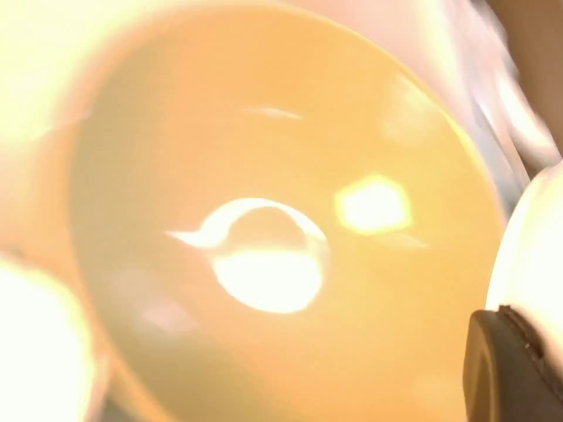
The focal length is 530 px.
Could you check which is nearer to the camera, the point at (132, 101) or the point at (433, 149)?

the point at (132, 101)

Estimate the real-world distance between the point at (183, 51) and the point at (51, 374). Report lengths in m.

approximately 0.167 meters

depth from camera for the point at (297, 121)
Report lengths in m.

approximately 0.328 meters

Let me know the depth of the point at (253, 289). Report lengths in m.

approximately 0.317 meters

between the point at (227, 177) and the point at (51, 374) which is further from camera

the point at (227, 177)

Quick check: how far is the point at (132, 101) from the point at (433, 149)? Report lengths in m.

approximately 0.173 meters

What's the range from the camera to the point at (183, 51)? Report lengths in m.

approximately 0.281 meters

